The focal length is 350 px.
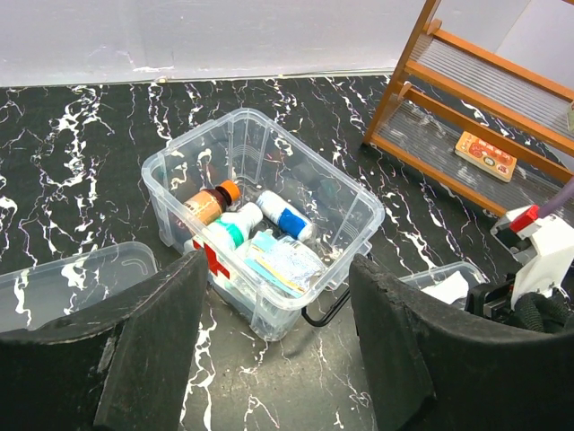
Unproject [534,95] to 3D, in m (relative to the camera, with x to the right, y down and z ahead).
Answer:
(0.352, -0.169, 0.480)

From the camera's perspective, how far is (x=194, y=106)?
0.59 metres

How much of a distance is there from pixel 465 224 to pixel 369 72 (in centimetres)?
38.9

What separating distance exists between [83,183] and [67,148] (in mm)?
72

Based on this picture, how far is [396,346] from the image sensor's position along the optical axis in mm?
88

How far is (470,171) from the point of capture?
0.61m

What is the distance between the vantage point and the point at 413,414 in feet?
0.26

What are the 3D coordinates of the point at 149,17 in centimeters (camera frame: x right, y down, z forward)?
(-20.9, -31.9, 55.4)

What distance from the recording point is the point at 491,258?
1.667 ft

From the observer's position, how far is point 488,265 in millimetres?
500

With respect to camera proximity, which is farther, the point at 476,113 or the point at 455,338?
the point at 476,113

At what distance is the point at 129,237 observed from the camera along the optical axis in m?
0.43

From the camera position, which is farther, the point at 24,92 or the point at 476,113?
the point at 476,113

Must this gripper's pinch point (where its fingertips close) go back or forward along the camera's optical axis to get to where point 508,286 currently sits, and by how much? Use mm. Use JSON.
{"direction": "forward", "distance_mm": 132}

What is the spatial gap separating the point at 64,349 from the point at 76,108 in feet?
1.97

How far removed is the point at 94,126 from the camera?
0.53m

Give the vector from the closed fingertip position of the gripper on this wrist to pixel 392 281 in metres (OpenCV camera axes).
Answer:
(0.037, 0.001, -0.040)

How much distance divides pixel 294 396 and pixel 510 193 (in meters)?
0.50

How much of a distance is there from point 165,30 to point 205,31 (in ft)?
0.22

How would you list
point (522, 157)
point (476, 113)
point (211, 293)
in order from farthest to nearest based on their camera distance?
point (476, 113), point (522, 157), point (211, 293)

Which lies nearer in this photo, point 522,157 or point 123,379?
point 123,379

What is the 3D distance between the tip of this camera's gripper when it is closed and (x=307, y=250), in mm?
279

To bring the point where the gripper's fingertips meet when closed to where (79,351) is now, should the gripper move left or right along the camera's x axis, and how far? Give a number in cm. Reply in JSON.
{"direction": "left", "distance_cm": 3.2}

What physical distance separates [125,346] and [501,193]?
659 millimetres

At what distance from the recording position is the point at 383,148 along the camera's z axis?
1.903 ft

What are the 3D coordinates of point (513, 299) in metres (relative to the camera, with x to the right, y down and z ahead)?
(0.181, 0.063, 0.270)

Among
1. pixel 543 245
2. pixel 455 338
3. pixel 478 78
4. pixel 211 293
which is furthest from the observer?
pixel 478 78
